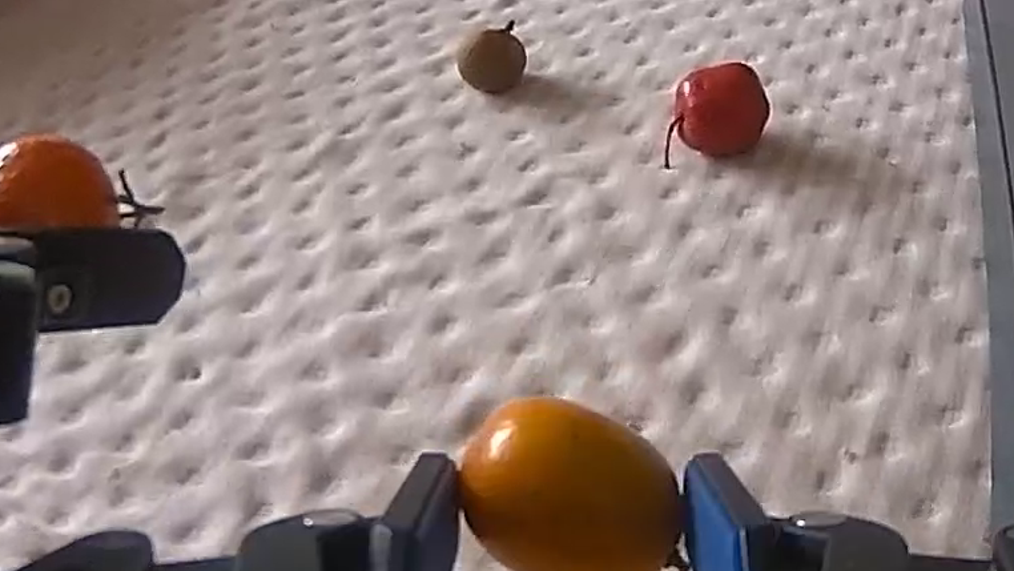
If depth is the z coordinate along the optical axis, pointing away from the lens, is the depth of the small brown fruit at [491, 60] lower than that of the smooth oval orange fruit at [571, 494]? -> no
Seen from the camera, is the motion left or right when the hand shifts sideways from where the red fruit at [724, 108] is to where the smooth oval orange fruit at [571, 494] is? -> left
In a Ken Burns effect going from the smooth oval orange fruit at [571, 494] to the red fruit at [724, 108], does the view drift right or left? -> right
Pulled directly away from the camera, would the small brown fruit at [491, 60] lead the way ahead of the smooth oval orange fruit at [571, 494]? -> yes
